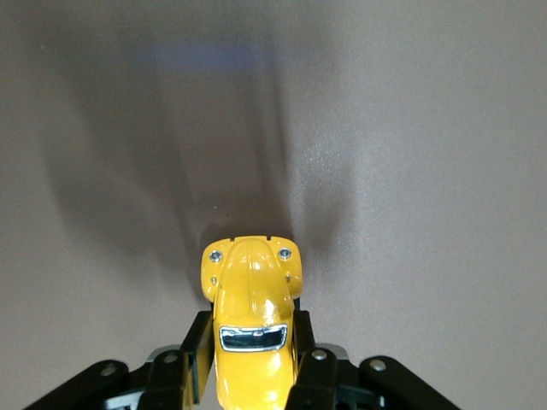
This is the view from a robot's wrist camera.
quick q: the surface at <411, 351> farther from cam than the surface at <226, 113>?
yes
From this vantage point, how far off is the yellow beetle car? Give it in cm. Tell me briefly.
Maybe 13.5 cm.
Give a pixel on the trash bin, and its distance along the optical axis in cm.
I don't see the trash bin anywhere in the frame.
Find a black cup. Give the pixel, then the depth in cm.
There isn't a black cup in this view.
